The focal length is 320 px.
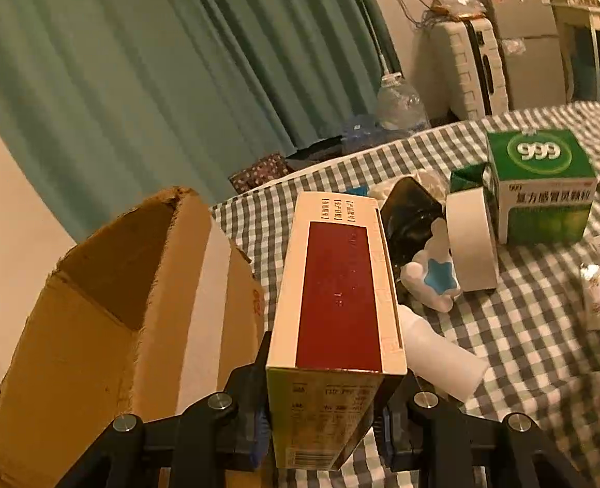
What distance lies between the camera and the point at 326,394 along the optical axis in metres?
0.066

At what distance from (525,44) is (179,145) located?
1652 millimetres

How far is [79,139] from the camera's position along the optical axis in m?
0.662

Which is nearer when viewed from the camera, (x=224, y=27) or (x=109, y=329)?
(x=109, y=329)

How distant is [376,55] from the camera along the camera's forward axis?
5.274 feet

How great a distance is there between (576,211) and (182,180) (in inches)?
42.96

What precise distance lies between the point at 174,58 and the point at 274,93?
79.5cm

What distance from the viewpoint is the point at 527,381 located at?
160mm

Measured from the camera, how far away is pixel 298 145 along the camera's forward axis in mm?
2056

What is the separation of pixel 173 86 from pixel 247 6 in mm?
874

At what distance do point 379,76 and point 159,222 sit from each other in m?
1.838

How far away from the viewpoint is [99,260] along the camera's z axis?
0.291 m

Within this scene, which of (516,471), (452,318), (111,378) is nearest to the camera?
(516,471)

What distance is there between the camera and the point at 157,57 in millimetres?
1026

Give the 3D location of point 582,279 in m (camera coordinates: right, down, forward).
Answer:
(0.229, 0.026, 0.182)

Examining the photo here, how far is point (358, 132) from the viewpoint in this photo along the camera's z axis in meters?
1.490

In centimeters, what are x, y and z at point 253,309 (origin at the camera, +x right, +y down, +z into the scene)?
(-4.2, 5.7, 27.5)

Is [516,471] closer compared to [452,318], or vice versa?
[516,471]

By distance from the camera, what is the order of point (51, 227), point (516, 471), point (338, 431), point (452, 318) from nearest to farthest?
point (516, 471) → point (338, 431) → point (452, 318) → point (51, 227)

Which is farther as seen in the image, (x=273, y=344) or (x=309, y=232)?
(x=309, y=232)

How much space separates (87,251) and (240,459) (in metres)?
0.311

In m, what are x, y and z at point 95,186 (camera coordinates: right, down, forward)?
(-0.537, -0.156, 0.705)

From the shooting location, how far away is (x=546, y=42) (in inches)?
39.09
